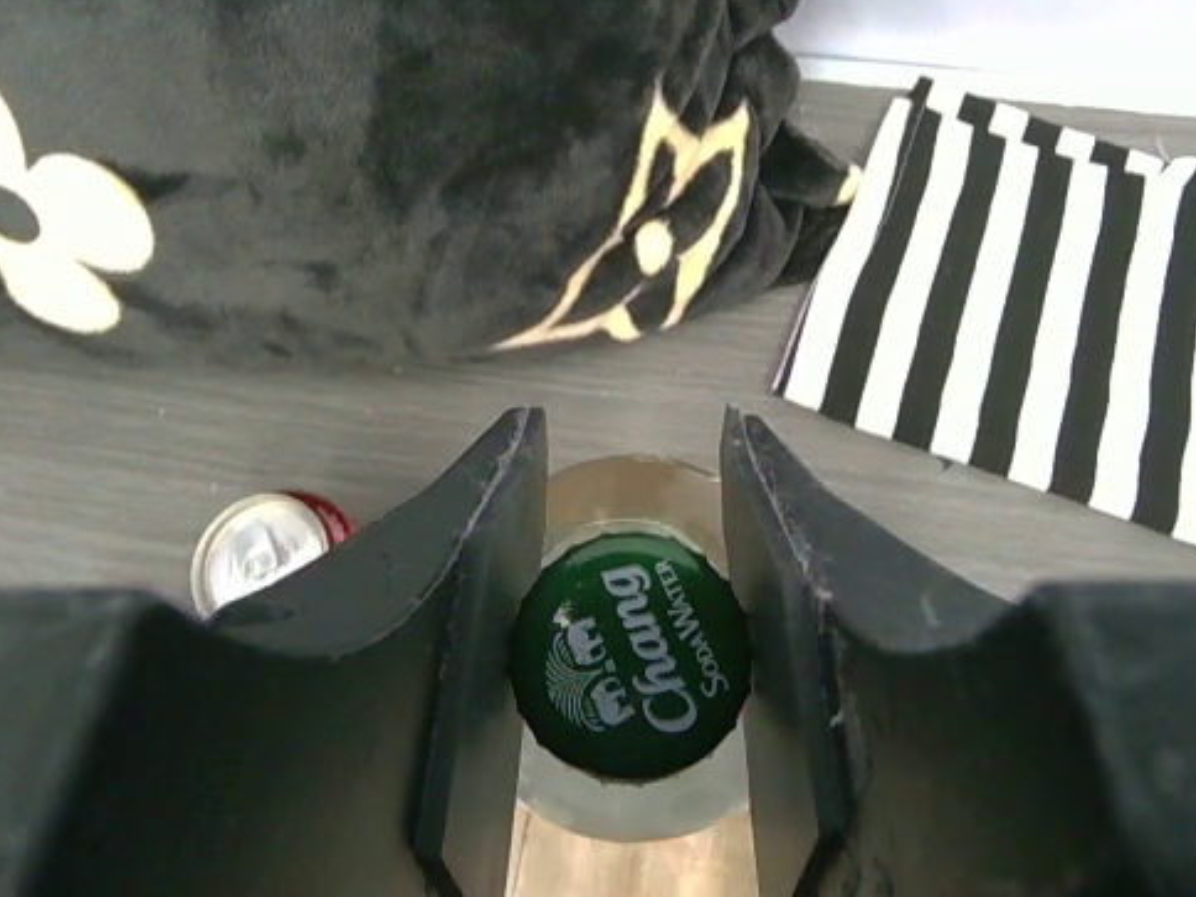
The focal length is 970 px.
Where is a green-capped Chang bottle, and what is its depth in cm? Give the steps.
Position in the image: (628, 643)
Opposite edges: (512, 649), (747, 649)
Span in the image = 747 - 512 = 235 px
Real span ≈ 2.6 cm
Depth = focal length * real span / span in the image = 970 * 2.6 / 235 = 10.7 cm
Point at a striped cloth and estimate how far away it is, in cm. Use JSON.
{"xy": [1162, 342], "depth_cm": 48.6}
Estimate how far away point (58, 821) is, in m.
0.037
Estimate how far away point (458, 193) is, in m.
0.351
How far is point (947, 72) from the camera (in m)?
0.565
